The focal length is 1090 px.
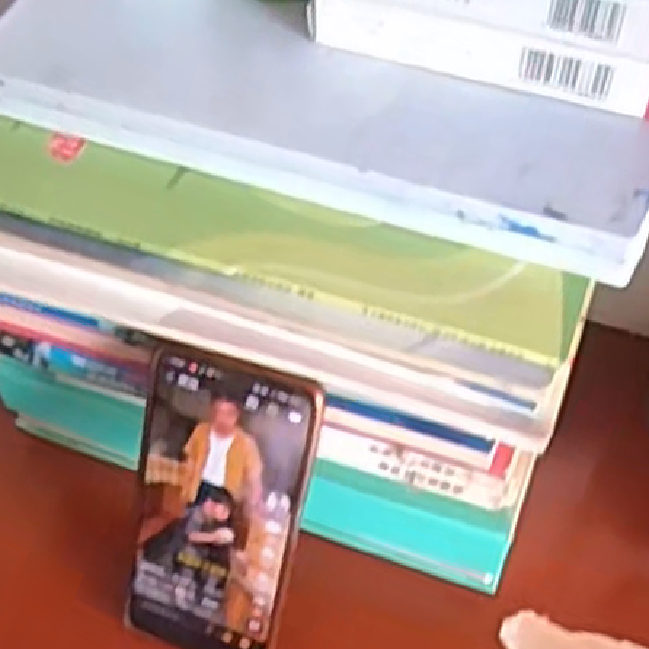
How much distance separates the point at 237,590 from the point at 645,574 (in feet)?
1.032

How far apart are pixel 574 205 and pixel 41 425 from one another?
1.084 ft

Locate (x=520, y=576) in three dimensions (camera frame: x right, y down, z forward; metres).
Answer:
(0.131, 0.170, 0.736)

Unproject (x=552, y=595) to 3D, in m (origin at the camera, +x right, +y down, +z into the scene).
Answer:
(0.151, 0.180, 0.728)

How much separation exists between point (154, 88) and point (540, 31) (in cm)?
16.9

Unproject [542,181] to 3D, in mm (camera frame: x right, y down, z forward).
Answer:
(80, -53, 411)

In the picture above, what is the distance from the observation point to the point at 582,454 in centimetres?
71.1

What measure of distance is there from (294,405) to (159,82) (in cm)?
15.8

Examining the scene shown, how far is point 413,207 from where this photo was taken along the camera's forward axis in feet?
1.371

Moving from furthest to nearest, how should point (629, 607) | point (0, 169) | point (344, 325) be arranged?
point (629, 607)
point (0, 169)
point (344, 325)

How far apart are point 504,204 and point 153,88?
0.567 feet

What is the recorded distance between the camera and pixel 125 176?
0.451 meters

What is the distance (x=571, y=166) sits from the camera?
1.363ft

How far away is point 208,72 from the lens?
48.7 centimetres

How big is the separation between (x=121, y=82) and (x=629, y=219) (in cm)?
22.5

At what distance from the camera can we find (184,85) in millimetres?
486

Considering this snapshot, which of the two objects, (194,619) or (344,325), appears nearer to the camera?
(344,325)

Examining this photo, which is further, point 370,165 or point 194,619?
point 194,619

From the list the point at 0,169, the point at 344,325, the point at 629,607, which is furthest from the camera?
the point at 629,607

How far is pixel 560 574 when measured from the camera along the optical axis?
726 millimetres

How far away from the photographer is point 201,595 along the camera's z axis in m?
0.505

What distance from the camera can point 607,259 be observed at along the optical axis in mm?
402
